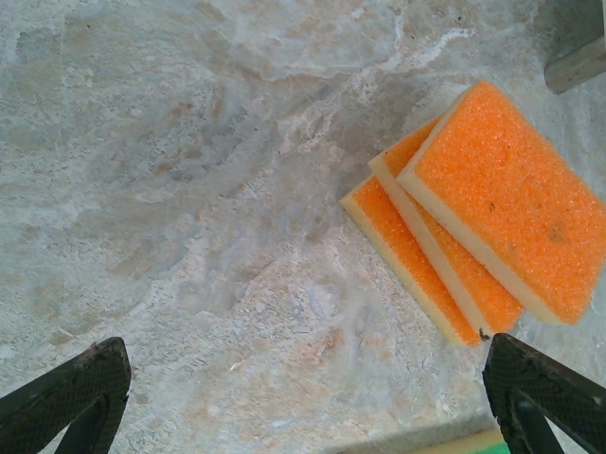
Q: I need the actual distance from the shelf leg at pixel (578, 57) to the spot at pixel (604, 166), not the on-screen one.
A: Straight line: 9.4 centimetres.
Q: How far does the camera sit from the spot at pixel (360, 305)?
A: It's roughly 21.5 centimetres from the lens.
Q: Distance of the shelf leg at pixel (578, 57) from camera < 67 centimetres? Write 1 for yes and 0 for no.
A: 1
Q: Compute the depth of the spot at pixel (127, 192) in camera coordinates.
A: Maybe 18.3 centimetres.
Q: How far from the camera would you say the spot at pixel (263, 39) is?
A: Its depth is about 21.8 centimetres.
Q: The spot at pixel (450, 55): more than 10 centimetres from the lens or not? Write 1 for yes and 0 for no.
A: 1
